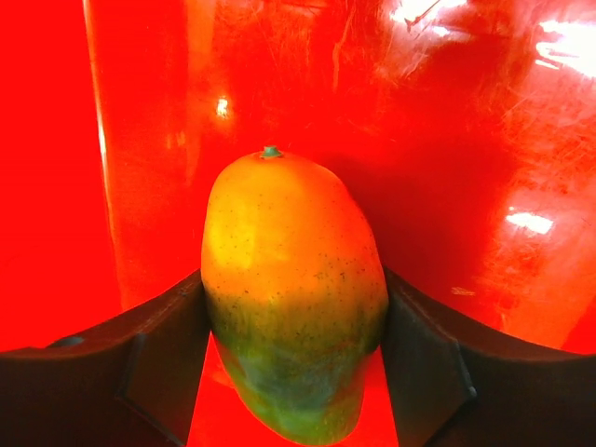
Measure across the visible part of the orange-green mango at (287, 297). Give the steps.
Actual size: about 5.7 cm
Opposite edges: (210, 313), (384, 278)
Size in pixels = sqrt((384 - 210)^2 + (313 - 278)^2) = 177 px
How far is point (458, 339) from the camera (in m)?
0.075
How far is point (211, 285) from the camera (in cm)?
11.5
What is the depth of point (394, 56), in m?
0.117
